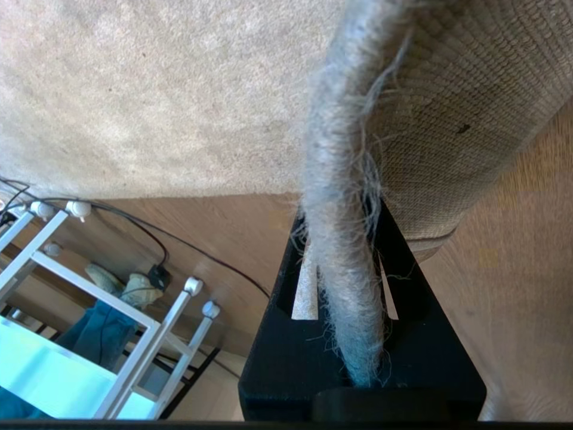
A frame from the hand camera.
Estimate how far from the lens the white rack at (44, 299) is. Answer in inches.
I'd say 72.3 in.
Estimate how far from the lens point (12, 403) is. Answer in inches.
I'd say 43.8 in.
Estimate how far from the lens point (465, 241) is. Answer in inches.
I'd say 18.1 in.
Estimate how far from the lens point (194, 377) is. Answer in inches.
I'd say 64.9 in.
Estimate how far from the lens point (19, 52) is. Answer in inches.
I'd say 20.3 in.
